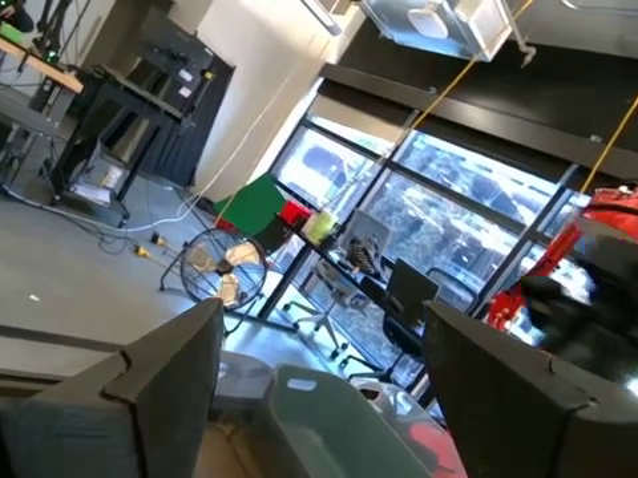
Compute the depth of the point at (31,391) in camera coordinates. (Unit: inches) That's 12.3 in.
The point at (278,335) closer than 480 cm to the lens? yes
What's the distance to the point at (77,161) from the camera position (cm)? About 293.4 cm from the camera.
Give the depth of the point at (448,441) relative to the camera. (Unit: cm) Approximately 69.7 cm.
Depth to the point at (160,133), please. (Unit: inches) Around 126.9 in.
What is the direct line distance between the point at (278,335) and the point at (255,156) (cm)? Roughly 246.3 cm.
